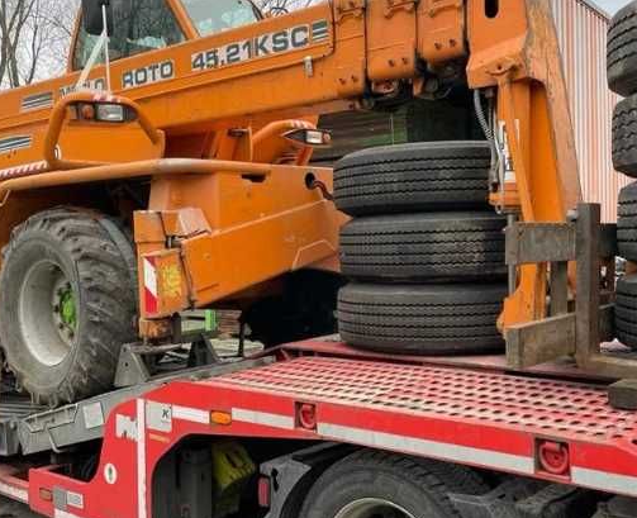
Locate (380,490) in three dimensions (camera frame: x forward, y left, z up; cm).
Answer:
(295, -22, -82)

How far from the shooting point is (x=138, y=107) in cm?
520

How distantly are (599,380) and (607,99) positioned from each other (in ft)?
26.6

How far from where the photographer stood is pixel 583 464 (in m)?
2.36

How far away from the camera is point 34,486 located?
4.51 meters

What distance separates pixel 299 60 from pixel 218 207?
911 mm

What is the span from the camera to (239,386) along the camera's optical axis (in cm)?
341

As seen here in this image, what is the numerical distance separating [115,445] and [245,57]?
2244 mm

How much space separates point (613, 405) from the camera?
2.69 meters

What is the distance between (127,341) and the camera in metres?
4.47

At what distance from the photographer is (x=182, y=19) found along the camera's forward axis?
5366 mm

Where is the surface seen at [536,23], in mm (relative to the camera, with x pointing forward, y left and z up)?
(3631, -959, 1038)

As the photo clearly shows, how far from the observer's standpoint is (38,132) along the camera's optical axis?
5.98 meters

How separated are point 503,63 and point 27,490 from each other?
3.44m

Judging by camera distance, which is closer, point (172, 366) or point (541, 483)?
point (541, 483)

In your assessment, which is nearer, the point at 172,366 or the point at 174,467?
the point at 174,467

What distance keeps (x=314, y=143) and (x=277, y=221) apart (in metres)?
1.37

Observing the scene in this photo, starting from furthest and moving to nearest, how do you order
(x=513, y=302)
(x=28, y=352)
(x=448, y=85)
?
1. (x=28, y=352)
2. (x=448, y=85)
3. (x=513, y=302)

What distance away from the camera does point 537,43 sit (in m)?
3.60

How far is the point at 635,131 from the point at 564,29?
22.1 ft

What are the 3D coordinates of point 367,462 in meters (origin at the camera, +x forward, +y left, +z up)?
(3.02, -0.18, -0.74)

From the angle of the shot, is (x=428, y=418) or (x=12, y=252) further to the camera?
(x=12, y=252)

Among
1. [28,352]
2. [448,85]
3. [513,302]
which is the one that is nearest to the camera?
[513,302]
